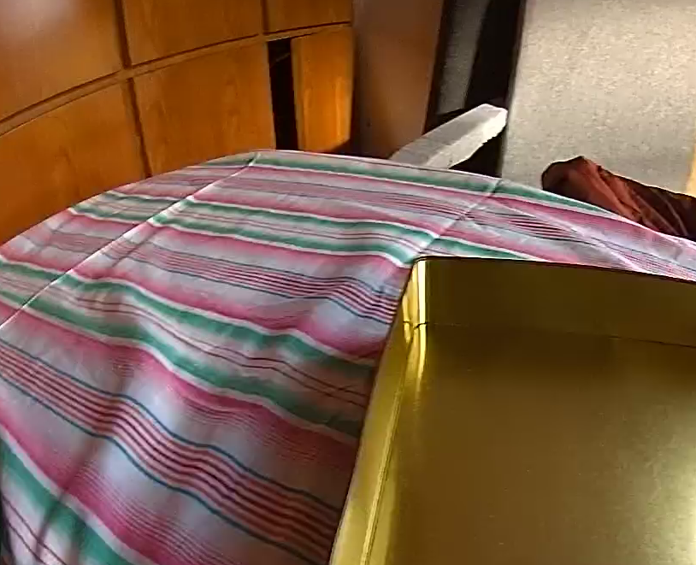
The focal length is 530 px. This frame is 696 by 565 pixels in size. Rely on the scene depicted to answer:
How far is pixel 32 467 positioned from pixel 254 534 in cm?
15.8

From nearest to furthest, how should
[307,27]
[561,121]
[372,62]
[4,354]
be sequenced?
[4,354] → [561,121] → [307,27] → [372,62]

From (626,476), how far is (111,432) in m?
0.293

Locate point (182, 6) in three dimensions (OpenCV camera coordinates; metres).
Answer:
(-0.310, -0.532, 0.851)

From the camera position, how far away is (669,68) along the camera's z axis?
0.810m

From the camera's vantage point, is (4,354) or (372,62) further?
(372,62)

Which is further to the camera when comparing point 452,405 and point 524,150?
point 524,150

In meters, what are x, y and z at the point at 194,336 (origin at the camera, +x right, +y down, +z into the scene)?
(-0.112, 0.035, 0.373)

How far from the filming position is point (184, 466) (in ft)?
0.863

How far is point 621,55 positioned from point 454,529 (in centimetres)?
97.8

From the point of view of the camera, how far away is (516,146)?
1.019 meters

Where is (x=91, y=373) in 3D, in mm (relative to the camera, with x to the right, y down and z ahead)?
(-187, 54, 347)

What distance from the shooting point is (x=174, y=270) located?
0.469 meters

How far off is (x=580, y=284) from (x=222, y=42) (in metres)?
0.913

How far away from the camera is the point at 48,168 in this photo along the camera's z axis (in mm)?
712

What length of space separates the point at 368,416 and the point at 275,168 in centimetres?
52.3

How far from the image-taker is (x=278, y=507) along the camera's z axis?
0.236 m

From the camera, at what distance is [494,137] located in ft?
3.418

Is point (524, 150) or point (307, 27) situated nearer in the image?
point (524, 150)

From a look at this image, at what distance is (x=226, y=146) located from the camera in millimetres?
1066

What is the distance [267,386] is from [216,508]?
92 millimetres

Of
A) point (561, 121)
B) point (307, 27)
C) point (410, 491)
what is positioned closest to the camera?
point (410, 491)

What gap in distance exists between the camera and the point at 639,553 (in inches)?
7.46
